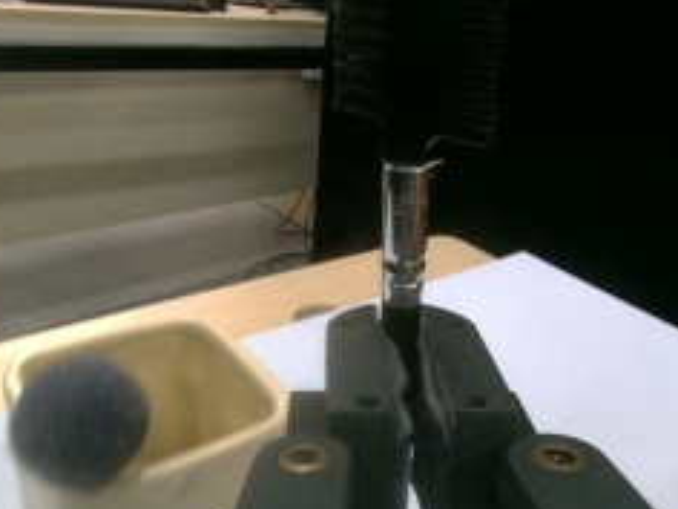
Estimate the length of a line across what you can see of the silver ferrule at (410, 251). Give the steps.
Physical size ≈ 2.1 cm
Endpoints: (410, 165), (410, 306)
Apparent size = 306 - 165 = 141 px
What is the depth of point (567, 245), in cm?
116.4
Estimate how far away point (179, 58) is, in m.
1.06
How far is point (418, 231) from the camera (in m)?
0.09
